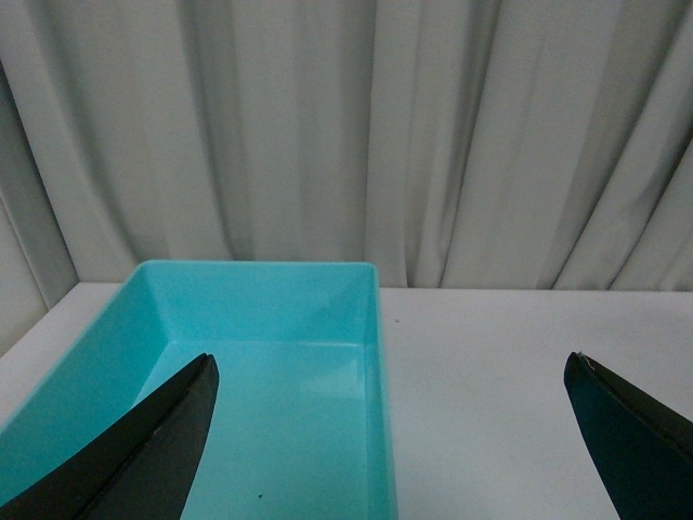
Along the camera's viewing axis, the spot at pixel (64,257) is 56 cm out.
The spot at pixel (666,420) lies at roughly 8 cm from the camera.
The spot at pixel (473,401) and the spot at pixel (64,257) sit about 53 cm from each other.
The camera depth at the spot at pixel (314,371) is 45 cm.
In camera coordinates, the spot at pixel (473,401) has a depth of 42 cm.
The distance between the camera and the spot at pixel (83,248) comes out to 56 cm.
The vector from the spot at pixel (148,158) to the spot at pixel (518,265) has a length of 47 cm.
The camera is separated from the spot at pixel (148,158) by 49 cm.
